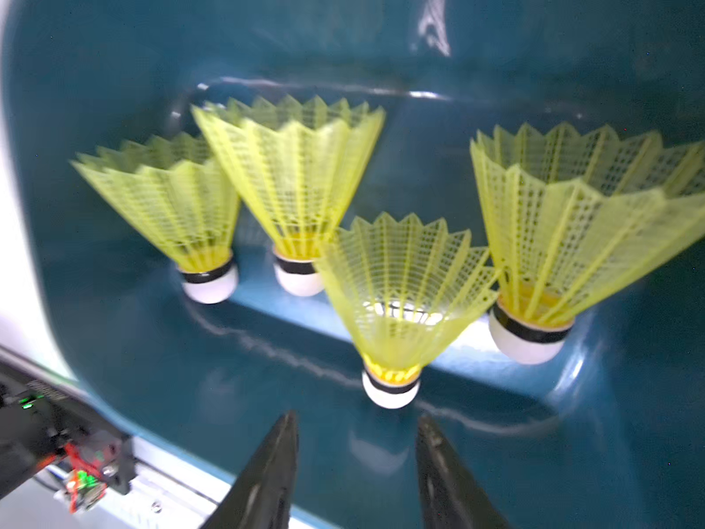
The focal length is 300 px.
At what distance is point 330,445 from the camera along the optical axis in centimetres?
11.6

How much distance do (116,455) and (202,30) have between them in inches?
11.87

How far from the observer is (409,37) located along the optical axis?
0.374 feet

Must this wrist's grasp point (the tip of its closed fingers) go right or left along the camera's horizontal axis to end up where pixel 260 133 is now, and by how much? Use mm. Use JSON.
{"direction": "left", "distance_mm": 29}

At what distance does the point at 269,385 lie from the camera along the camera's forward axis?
137 millimetres

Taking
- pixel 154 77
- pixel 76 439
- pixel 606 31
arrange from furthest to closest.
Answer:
pixel 76 439, pixel 154 77, pixel 606 31

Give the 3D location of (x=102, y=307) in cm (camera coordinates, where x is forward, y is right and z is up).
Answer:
(14.1, -12.1, -2.0)

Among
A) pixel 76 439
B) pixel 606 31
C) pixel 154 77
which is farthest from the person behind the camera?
pixel 76 439

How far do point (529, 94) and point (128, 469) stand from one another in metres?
0.372

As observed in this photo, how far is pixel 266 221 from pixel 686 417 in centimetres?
14.3

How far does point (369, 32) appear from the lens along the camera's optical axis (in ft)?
0.383

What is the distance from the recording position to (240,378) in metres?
0.139

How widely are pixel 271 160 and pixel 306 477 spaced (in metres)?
0.105

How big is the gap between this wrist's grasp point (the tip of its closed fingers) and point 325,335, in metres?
0.066

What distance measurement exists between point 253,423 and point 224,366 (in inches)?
1.37

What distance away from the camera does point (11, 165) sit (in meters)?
0.110

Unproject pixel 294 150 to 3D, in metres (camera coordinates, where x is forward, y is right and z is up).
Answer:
(0.100, -0.020, 0.036)

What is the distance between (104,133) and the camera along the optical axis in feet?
0.414

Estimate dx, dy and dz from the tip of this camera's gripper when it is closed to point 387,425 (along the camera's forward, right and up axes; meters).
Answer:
(0.029, 0.016, -0.013)

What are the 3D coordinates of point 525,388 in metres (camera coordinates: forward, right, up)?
(0.135, 0.078, -0.052)

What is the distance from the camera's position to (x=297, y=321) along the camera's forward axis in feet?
0.537

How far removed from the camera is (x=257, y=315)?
0.550 ft

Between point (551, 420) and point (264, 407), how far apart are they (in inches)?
4.76

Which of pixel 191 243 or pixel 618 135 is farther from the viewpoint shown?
pixel 191 243

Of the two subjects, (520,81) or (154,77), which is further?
(154,77)

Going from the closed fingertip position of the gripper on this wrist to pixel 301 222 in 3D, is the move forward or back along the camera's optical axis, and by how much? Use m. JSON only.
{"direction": "forward", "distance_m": 0.021}

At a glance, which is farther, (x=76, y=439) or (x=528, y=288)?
(x=76, y=439)
